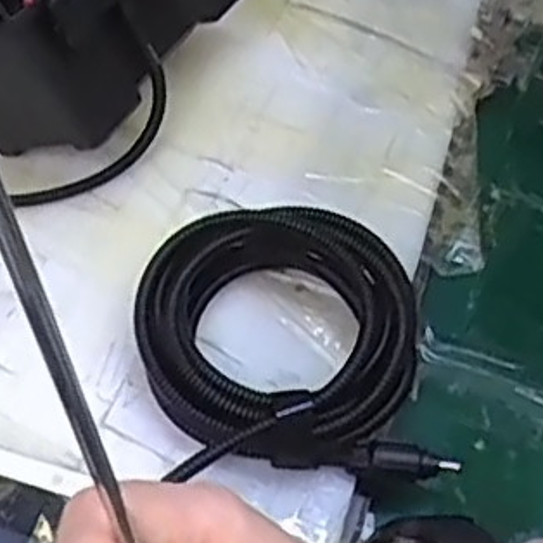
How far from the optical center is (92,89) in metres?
0.48

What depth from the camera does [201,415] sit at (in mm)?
422

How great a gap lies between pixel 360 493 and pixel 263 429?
0.06 metres

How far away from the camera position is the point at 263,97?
0.57 m

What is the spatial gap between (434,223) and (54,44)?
0.22 meters

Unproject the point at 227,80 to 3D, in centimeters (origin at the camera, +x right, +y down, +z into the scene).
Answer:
(-2.6, -11.1, 56.8)

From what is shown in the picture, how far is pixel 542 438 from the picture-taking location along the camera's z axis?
46.7cm

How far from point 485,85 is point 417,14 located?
0.237 ft

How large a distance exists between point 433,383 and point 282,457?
0.317 ft

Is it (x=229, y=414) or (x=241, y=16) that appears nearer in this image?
(x=229, y=414)

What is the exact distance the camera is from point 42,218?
0.51 metres

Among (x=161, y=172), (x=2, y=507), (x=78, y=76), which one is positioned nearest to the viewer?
(x=2, y=507)

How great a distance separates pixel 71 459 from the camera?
1.392 feet

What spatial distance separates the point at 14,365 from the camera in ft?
1.48

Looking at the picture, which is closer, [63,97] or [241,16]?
[63,97]

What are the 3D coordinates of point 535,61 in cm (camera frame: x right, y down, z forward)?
(16.7, -13.3, 62.6)

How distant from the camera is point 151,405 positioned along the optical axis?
0.44 metres

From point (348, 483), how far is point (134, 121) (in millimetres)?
232

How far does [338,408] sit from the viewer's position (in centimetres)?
41.9

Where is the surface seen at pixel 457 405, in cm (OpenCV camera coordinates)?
(8.8, 6.4, 47.4)

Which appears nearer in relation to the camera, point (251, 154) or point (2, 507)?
point (2, 507)

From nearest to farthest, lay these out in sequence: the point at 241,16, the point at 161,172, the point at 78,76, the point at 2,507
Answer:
the point at 2,507 → the point at 78,76 → the point at 161,172 → the point at 241,16

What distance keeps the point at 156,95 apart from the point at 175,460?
203 millimetres
